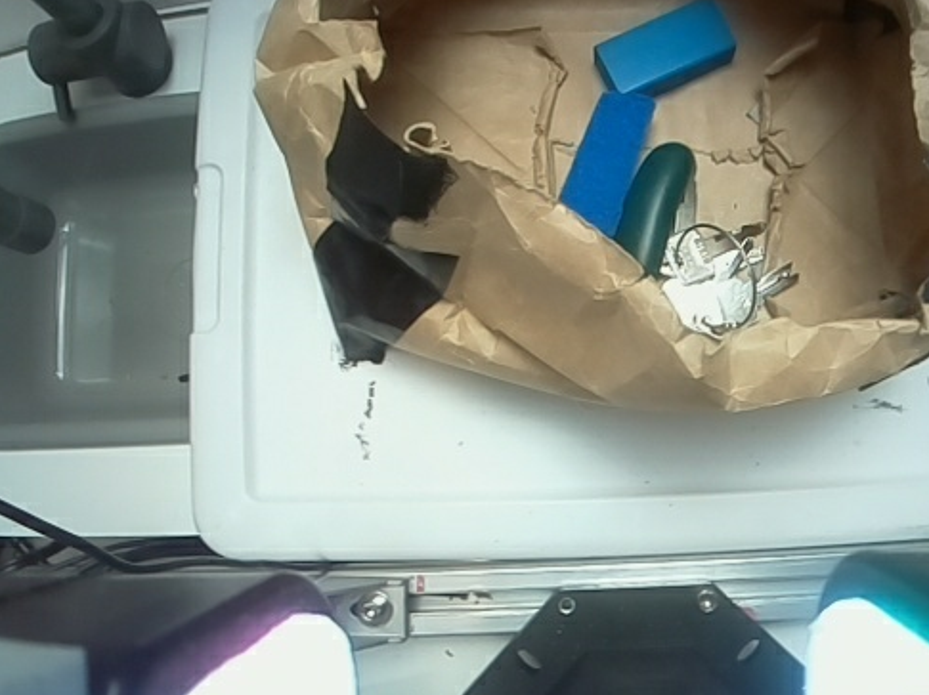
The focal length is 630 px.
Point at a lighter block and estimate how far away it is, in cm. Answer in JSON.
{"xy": [668, 46], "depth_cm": 29.1}
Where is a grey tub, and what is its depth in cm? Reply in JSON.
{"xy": [77, 306], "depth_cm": 31.2}
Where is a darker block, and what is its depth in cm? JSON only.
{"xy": [608, 159], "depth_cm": 28.1}
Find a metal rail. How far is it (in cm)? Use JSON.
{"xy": [748, 579], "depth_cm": 28.3}
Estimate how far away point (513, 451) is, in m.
0.284
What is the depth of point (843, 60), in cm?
29.2
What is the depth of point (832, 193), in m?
0.288
